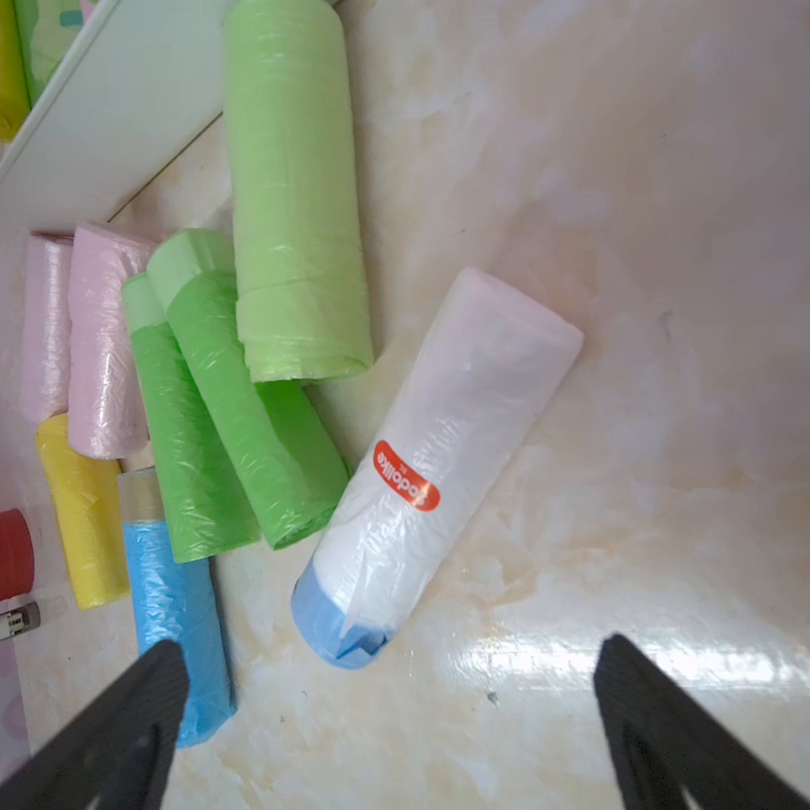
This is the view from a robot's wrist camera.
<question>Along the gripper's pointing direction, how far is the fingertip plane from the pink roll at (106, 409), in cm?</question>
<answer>19.2 cm</answer>
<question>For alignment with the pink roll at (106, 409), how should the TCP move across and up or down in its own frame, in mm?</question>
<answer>left by 176 mm / down by 41 mm</answer>
